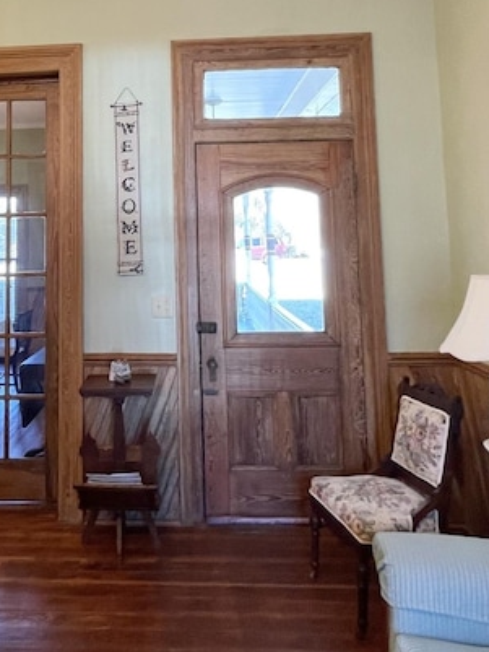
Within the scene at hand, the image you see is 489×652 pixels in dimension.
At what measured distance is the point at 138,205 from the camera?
329 cm

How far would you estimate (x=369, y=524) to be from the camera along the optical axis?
2732 mm

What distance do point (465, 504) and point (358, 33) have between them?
2.54 m

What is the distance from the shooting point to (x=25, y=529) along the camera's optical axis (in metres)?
3.45

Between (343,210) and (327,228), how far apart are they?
0.14 m

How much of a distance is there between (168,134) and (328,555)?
2.33 meters

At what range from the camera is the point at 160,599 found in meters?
2.92

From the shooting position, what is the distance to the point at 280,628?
9.12 feet

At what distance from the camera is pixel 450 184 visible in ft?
11.1

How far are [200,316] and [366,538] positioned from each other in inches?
52.3

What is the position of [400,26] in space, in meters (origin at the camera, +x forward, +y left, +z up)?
(3.28, -0.89, 1.72)

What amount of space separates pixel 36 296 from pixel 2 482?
3.65 ft

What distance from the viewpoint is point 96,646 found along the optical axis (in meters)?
2.58

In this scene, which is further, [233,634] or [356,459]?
[356,459]

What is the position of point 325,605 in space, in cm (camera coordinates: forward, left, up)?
(297, -30, -112)

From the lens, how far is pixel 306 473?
3619 mm

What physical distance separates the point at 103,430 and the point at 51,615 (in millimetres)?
991

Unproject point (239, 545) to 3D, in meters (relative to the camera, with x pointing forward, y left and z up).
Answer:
(3.41, 0.06, -1.06)

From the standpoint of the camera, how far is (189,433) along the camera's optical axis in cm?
349

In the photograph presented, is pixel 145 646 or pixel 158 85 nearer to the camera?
pixel 145 646

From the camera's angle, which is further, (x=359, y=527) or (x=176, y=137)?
(x=176, y=137)
